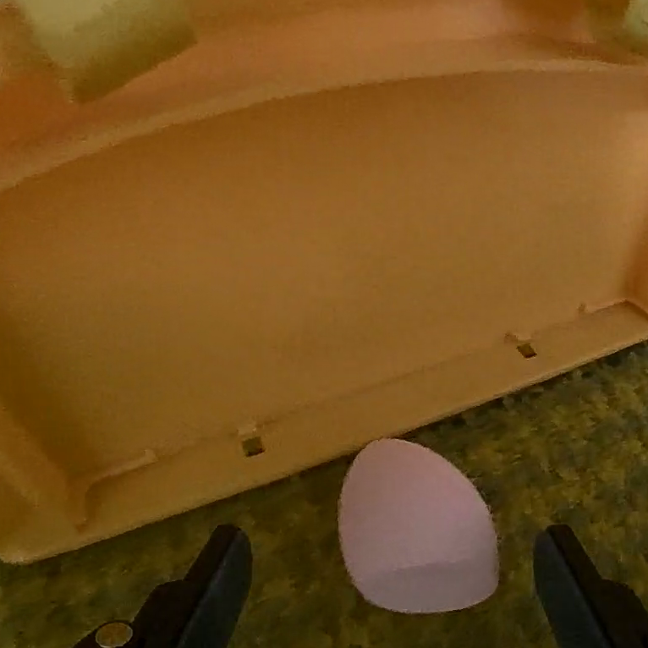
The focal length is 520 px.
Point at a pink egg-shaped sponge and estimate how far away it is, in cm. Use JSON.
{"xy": [414, 524], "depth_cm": 11.5}
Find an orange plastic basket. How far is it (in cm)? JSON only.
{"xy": [405, 189], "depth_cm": 10.9}
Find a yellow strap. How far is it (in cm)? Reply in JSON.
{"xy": [100, 1], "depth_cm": 4.3}
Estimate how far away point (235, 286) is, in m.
0.110
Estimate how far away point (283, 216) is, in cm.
10.2
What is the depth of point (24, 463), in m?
0.107
